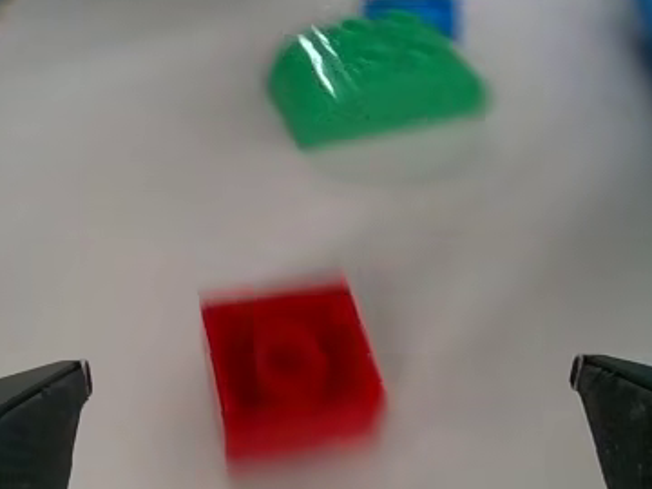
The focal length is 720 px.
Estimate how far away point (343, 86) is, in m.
0.201
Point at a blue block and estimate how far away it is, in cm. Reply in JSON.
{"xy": [439, 11], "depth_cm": 23.7}
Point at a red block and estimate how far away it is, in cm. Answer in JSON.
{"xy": [294, 364], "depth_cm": 14.7}
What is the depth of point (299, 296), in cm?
15.4
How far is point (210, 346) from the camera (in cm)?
14.9
